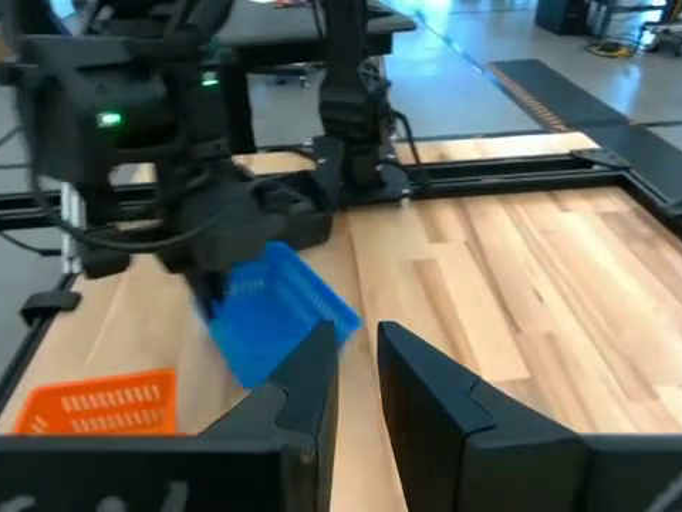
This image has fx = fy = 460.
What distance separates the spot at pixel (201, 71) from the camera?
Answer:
301 millimetres
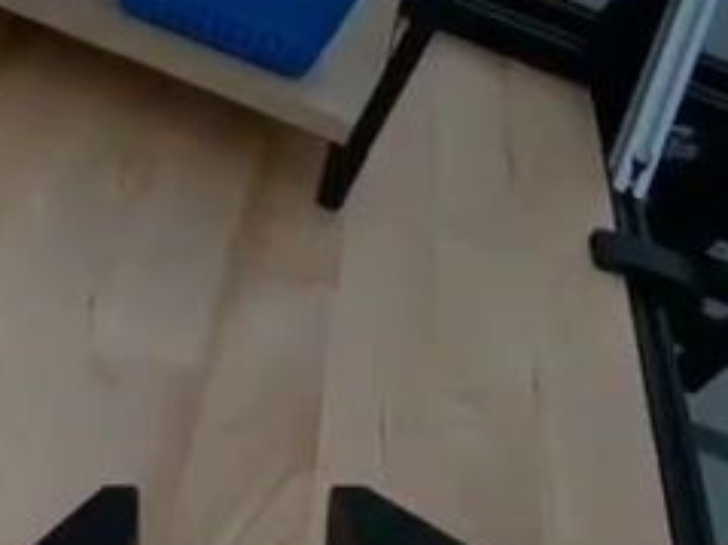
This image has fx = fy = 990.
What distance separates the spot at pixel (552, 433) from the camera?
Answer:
437 millimetres
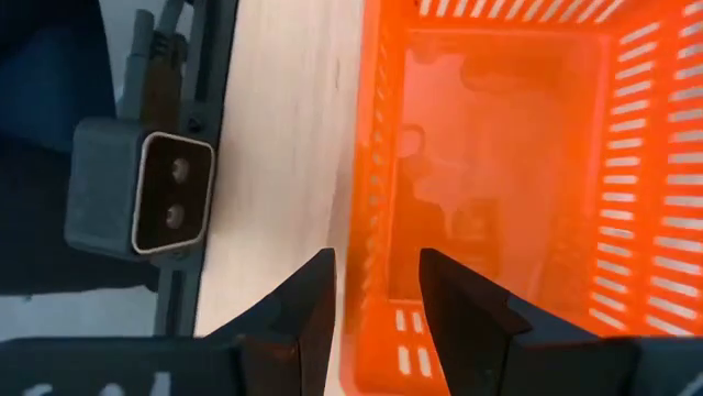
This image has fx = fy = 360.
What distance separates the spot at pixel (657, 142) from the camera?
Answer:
127 millimetres
